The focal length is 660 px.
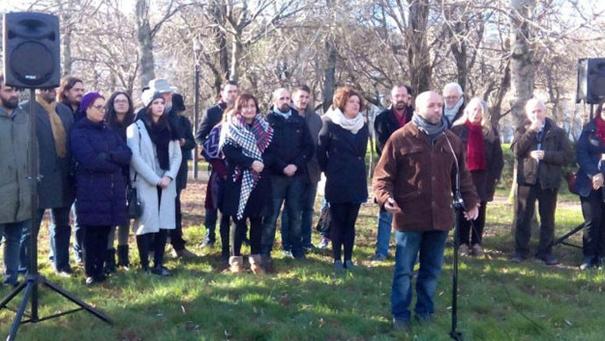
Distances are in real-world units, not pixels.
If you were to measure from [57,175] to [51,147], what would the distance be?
294mm

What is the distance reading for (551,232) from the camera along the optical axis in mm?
7961

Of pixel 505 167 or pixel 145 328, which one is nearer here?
pixel 145 328

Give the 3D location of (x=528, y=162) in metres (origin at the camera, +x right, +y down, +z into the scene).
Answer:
(2.69, -0.09, 7.84)

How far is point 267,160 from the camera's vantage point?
7152 mm

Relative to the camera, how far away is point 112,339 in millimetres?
5285

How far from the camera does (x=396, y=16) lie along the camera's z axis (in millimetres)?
14336

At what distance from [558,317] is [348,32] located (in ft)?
34.4

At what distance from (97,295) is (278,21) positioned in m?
11.5

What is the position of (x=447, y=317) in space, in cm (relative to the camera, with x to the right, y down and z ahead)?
(129, 130, 585)

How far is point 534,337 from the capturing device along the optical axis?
17.9 feet

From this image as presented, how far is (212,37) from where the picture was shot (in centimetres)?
1827

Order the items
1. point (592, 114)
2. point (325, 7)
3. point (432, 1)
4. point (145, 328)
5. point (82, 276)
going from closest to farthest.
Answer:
point (145, 328) < point (82, 276) < point (592, 114) < point (432, 1) < point (325, 7)

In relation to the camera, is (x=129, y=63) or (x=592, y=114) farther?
(x=129, y=63)

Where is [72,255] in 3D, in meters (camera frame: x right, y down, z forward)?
(-2.87, 1.06, 8.20)

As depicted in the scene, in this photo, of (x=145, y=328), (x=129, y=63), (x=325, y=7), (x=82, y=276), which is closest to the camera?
(x=145, y=328)

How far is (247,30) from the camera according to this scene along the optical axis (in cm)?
1808

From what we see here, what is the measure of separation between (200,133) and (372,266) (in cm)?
271

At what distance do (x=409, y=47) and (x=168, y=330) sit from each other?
1011 cm

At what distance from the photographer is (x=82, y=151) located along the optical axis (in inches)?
248

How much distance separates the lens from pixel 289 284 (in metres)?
6.63

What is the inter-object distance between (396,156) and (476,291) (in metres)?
2.06

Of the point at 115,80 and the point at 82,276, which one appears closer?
the point at 82,276
